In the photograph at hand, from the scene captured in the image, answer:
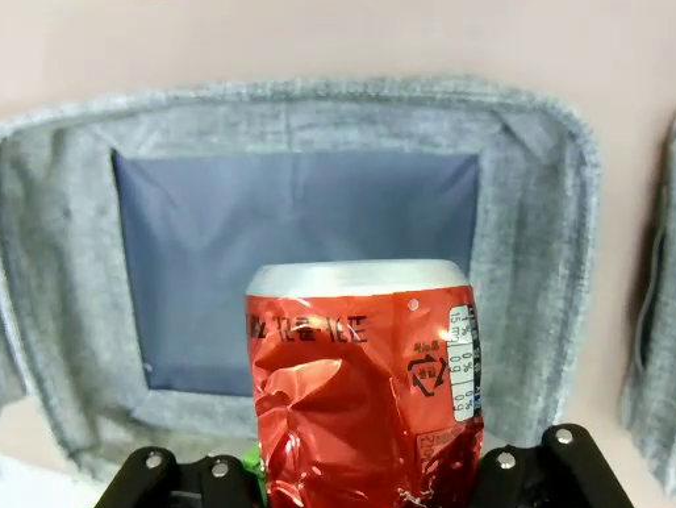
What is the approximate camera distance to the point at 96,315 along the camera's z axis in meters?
0.287

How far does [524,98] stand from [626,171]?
0.120 meters

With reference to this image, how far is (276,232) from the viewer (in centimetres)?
26.6

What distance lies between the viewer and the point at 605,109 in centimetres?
22.9

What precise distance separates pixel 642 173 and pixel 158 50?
28.6cm

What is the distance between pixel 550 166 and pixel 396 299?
14.8 cm

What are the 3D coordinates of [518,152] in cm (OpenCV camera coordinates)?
(9.0, -5.1, 22.4)

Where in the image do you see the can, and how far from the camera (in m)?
(363, 429), 0.089 m

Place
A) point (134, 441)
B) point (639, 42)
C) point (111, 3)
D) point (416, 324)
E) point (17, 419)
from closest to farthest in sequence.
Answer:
point (416, 324) < point (639, 42) < point (111, 3) < point (134, 441) < point (17, 419)

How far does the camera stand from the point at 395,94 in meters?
0.168

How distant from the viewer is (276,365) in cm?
9.2

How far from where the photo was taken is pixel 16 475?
505 mm

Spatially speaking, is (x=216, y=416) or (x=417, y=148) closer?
(x=417, y=148)

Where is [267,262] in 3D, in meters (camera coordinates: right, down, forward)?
(-0.040, 0.005, 0.271)

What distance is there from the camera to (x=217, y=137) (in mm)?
250

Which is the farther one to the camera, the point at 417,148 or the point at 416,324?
the point at 417,148

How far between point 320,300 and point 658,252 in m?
0.241

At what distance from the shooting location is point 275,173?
0.839 feet
